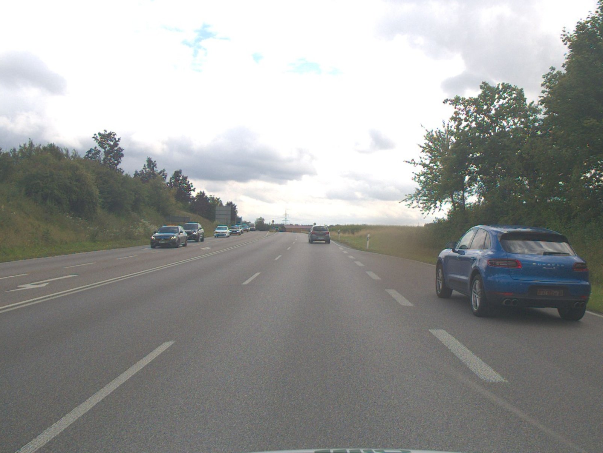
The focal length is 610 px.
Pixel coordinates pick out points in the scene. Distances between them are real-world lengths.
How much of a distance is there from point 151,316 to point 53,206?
37966mm

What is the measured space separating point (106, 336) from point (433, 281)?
11.0 m

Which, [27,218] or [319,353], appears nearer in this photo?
[319,353]

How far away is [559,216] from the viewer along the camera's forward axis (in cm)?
2792

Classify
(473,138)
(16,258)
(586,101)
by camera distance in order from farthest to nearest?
(473,138), (16,258), (586,101)

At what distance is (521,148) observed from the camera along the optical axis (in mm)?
33289

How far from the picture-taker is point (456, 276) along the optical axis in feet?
40.9

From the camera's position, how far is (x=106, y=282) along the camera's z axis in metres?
16.7

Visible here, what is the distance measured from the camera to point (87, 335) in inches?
339

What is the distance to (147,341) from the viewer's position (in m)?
8.13

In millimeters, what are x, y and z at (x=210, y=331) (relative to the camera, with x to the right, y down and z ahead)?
(-1309, 1449, 8888)

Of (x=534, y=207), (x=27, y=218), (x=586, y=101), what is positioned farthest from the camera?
(x=27, y=218)

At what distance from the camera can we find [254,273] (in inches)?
761

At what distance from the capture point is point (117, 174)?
6034 centimetres

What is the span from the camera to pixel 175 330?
29.0 ft

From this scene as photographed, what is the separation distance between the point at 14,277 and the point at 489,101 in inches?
1055

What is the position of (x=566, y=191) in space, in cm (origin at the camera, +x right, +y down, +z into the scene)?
(1285, -161, 2891)

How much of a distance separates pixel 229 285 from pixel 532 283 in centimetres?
814

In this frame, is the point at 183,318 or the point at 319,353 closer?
the point at 319,353

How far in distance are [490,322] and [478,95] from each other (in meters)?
28.2

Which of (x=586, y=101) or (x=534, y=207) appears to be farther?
(x=534, y=207)

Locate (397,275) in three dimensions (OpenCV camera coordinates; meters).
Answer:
(3.07, 1.48, 19.27)

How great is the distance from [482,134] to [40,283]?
27.0 m
